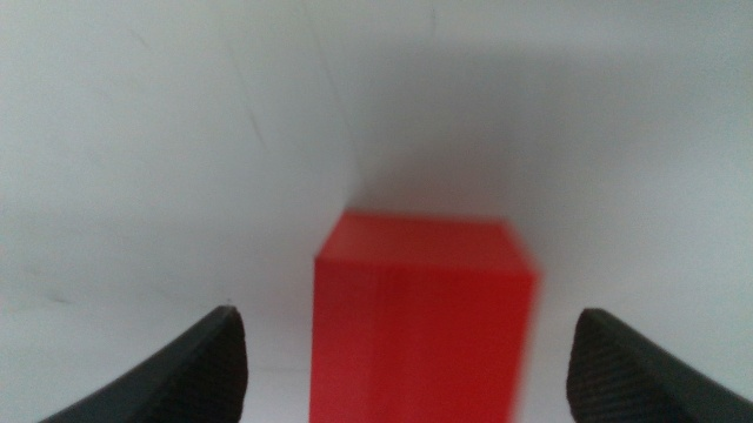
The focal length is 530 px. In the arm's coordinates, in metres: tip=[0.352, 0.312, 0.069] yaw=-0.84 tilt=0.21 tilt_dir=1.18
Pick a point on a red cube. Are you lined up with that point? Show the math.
Red cube: pixel (419, 316)
Where the gripper would land: (408, 326)
Error right in the picture: about 0.003 m
Error up in the picture: about 0.003 m
Picture right, in the arm's axes = (cos(yaw), sin(yaw)) = (cos(-0.84), sin(-0.84)) = (0.667, -0.745)
Picture up, in the arm's axes = (-sin(yaw), cos(yaw)) = (0.745, 0.667)
Move = error right * picture right + error up * picture up = 0.003 * (0.667, -0.745) + 0.003 * (0.745, 0.667) = (0.004, 0.000) m
Target = tip + move = (0.352, 0.312) + (0.004, 0.000) = (0.356, 0.312) m
Distance to move = sqrt(0.004^2 + 0.000^2) = 0.004 m
Lined up (within 0.02 m)? 0.004 < 0.02, so yes
